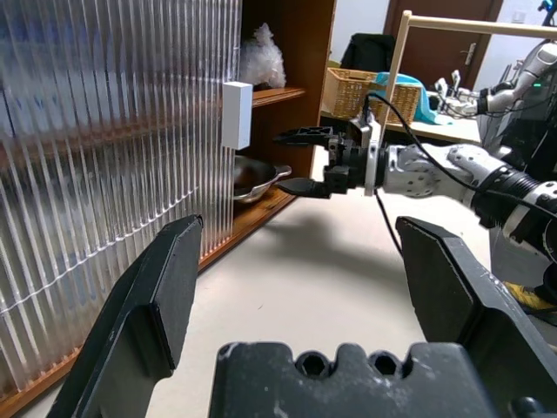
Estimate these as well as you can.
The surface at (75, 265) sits 23cm from the camera.
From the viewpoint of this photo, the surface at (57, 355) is 24cm away.
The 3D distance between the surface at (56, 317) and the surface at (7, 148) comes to 12cm.
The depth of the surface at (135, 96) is 24cm.
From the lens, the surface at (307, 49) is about 48cm away.
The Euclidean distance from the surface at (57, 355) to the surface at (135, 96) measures 19cm.
